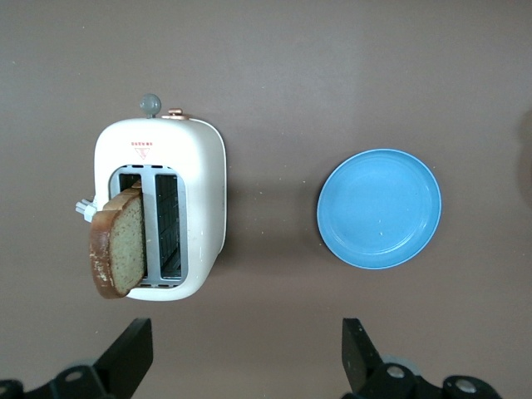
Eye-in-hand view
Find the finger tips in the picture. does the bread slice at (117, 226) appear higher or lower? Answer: higher
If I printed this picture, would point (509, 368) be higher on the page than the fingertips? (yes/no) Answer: no
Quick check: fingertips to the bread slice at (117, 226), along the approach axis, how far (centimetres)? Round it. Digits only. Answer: 16
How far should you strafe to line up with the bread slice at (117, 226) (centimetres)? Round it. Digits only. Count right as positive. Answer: -14
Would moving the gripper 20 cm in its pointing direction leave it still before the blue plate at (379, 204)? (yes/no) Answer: yes
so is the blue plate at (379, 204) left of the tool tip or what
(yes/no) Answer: no
